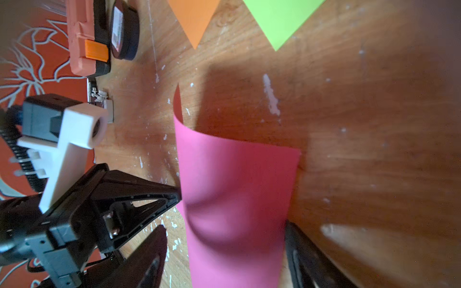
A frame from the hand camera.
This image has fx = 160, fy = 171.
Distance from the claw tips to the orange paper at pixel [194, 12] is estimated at 18.2 cm.
